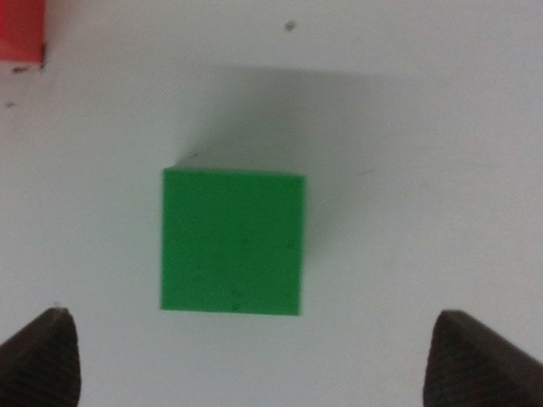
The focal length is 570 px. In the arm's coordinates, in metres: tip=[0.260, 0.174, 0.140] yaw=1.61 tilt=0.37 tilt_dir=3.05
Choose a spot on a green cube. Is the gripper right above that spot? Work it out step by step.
Green cube: pixel (234, 241)
Going straight down, the gripper lands at: (225, 306)
Error right in the picture ~ 0.003 m
Error up in the picture ~ 0.022 m
Picture right, in the arm's axes = (cos(yaw), sin(yaw)) = (cos(1.61), sin(1.61)) = (-0.039, 0.999)
Picture up, in the arm's axes = (-sin(yaw), cos(yaw)) = (-0.999, -0.039)
Move = error right * picture right + error up * picture up = 0.003 * (-0.039, 0.999) + 0.022 * (-0.999, -0.039) = (-0.022, 0.002) m
New position = tip + move = (0.260, 0.174) + (-0.022, 0.002) = (0.238, 0.176) m
Length of the move = sqrt((-0.022)**2 + 0.002**2) = 0.022 m
Lined up (within 0.02 m)? 0.022 >= 0.02, so no
